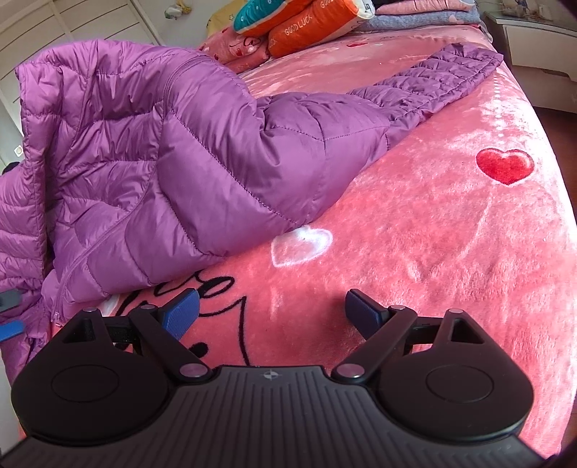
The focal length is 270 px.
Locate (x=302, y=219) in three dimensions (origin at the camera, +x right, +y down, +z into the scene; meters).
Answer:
(0.015, -0.013, 0.191)

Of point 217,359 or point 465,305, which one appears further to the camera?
point 217,359

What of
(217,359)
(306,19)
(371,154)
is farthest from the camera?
(306,19)

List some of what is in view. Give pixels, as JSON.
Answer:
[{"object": "white nightstand", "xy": [540, 54]}, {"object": "jacket", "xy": [180, 162]}]

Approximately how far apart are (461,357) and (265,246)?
0.525 ft

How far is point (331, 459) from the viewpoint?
0.035 metres

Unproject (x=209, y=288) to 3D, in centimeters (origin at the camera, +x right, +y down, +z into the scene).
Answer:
(-5.6, 3.9, 19.7)

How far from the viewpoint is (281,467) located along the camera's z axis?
33 mm

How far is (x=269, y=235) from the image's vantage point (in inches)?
7.59

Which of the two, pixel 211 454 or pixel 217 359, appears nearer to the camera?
pixel 211 454

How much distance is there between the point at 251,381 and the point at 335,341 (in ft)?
0.277

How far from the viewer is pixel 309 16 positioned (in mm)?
818

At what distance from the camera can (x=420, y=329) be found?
0.268ft

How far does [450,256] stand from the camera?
12.9cm

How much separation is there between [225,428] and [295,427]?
14 mm

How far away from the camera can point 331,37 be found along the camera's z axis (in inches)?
34.24

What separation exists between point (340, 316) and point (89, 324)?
0.393 ft

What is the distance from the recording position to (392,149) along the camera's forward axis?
21.8 centimetres
